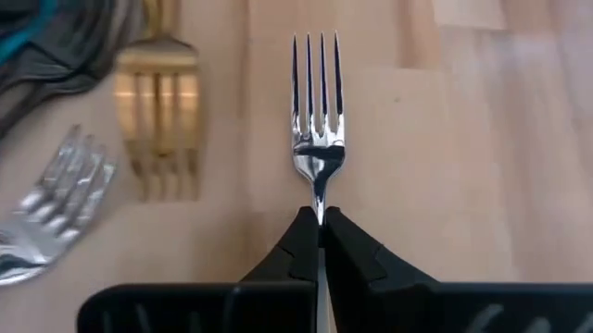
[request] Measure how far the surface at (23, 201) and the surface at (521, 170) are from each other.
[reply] Approximately 19.9 centimetres.
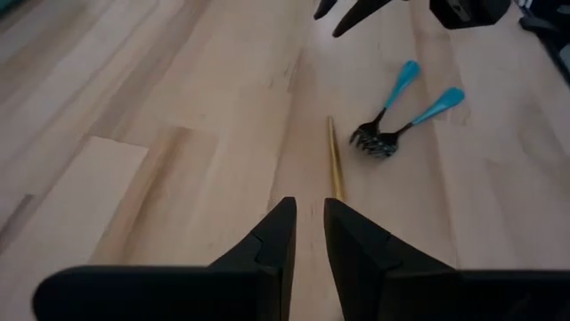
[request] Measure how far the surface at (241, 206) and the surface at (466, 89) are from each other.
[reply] Approximately 28.1 centimetres.
